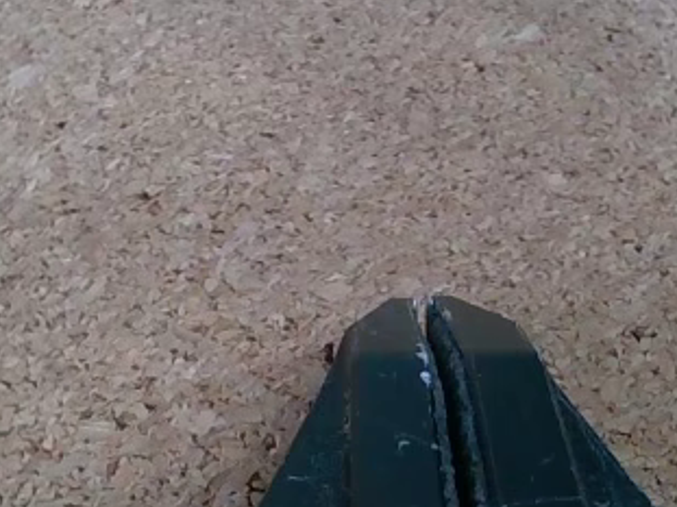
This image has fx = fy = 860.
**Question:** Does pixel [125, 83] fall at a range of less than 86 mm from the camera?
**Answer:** no

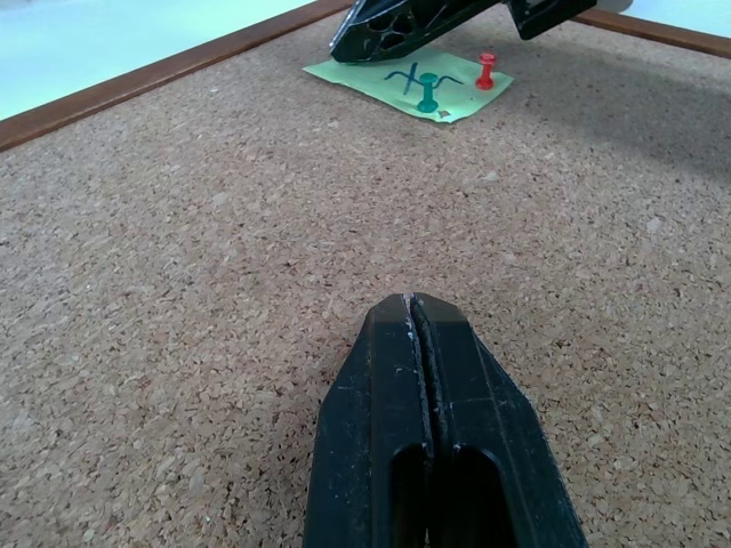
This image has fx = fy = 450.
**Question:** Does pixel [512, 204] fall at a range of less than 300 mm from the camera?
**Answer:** yes

